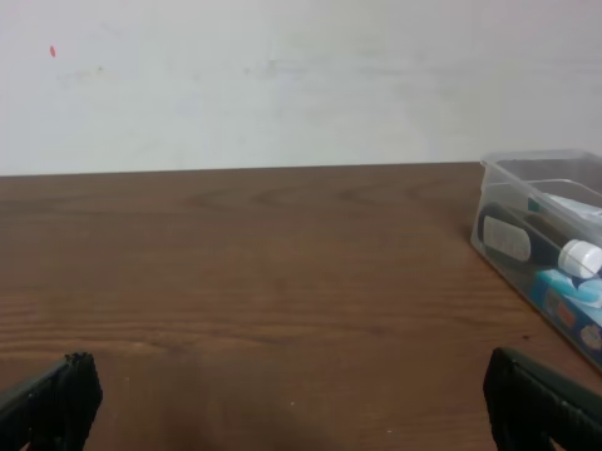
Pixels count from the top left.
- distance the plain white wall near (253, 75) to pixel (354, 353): 390 mm.
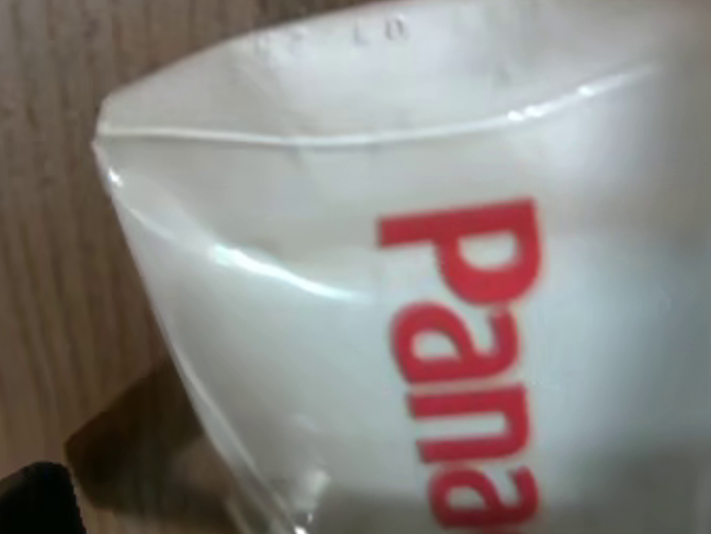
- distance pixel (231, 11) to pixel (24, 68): 23 mm.
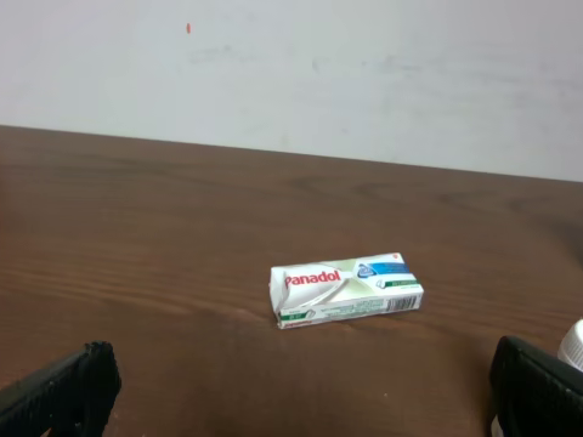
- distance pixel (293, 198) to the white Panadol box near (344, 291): 202 mm.
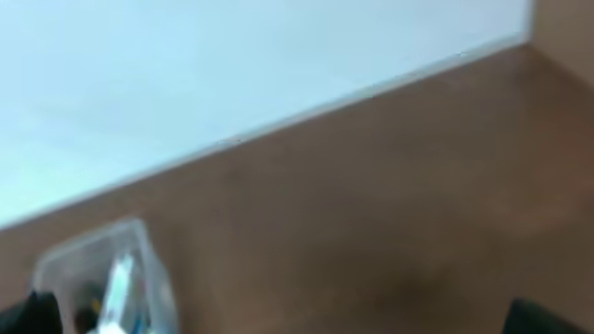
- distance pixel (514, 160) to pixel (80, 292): 576 mm.
